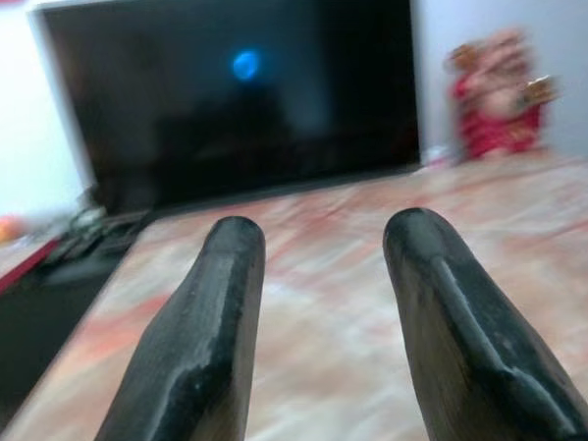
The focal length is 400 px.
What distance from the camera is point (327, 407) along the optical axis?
284mm

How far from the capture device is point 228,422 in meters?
0.064

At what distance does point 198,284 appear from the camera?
0.071m

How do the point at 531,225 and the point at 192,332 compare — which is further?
the point at 531,225

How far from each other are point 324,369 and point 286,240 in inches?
12.30

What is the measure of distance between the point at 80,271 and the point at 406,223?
2.974 feet

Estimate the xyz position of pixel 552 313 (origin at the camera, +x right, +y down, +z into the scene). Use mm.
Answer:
(231, 83, 348)

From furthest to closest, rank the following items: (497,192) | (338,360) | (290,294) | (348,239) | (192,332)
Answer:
1. (497,192)
2. (348,239)
3. (290,294)
4. (338,360)
5. (192,332)

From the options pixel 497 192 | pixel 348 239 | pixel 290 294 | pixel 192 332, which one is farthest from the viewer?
pixel 497 192

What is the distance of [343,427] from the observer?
0.264m

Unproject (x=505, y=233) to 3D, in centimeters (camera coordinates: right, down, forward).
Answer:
(28.4, 1.7, 52.3)

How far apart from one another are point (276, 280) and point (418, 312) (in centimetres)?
41.4

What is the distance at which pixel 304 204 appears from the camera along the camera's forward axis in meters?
0.803

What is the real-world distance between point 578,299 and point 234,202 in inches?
31.56

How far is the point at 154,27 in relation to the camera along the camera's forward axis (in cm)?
87.6

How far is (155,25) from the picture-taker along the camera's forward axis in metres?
0.873

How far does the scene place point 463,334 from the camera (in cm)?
6.0

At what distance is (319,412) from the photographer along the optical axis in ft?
0.922

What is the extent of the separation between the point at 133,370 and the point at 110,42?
994 millimetres

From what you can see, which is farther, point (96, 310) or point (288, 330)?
point (96, 310)

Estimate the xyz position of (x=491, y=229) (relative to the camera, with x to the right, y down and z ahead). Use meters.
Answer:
(0.276, 0.012, 0.546)

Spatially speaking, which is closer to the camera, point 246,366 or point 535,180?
point 246,366

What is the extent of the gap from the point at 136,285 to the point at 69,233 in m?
0.610
